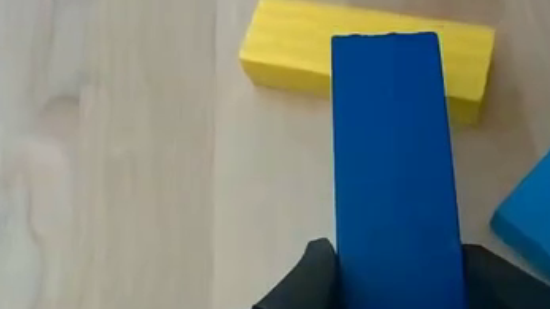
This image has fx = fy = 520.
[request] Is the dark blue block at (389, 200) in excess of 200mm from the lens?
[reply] No
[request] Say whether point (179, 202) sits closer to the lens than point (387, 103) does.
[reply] No
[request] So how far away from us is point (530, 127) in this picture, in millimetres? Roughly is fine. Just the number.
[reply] 139
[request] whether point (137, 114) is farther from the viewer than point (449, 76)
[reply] Yes
